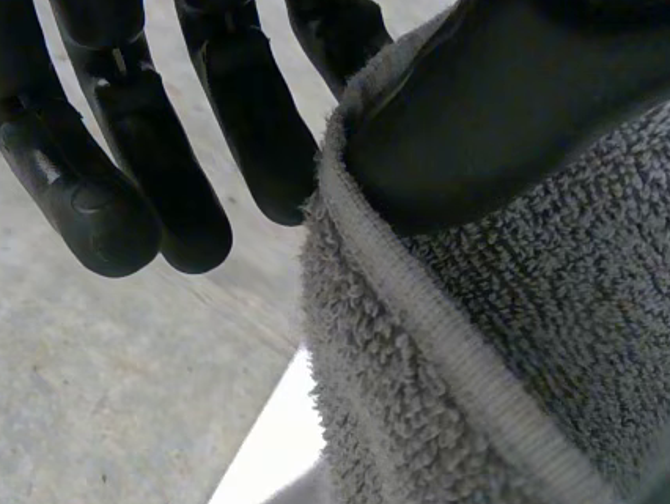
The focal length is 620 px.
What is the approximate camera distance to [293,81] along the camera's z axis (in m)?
0.746

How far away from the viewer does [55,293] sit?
577 millimetres

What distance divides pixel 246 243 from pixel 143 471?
10.13 inches

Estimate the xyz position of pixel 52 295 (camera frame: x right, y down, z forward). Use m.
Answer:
(-0.272, 0.042, 0.575)

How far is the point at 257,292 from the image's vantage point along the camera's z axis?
0.667 metres

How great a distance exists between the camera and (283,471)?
492 mm

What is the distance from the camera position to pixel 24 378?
21.57 inches

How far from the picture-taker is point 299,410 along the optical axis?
550 mm

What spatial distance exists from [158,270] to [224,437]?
0.184 m

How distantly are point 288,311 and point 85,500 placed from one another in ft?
0.908

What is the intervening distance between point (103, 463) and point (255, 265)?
254 mm

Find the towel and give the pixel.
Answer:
(491, 415)

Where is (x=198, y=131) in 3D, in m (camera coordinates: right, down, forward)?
(-0.151, -0.133, 0.679)

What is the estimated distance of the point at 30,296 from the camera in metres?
0.566

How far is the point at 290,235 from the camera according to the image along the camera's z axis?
69.8cm
